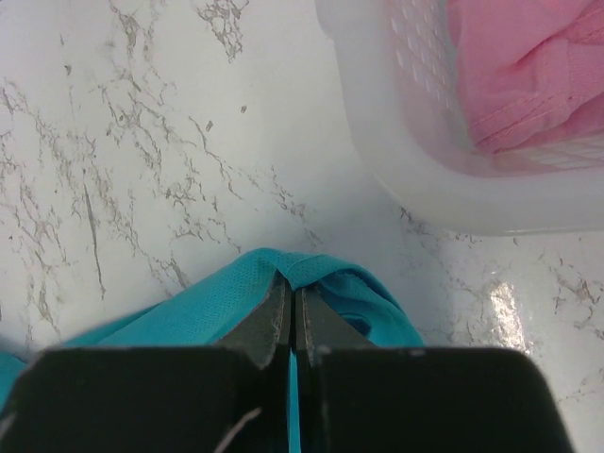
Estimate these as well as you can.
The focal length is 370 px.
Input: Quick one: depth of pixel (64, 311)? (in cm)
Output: 29.9 cm.
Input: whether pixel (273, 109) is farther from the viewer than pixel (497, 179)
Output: Yes.
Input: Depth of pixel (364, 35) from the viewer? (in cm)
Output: 9.7 cm.
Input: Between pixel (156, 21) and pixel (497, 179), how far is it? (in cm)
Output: 26.2 cm.
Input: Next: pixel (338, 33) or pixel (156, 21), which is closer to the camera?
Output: Pixel (338, 33).
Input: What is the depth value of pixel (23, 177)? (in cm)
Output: 31.6 cm.
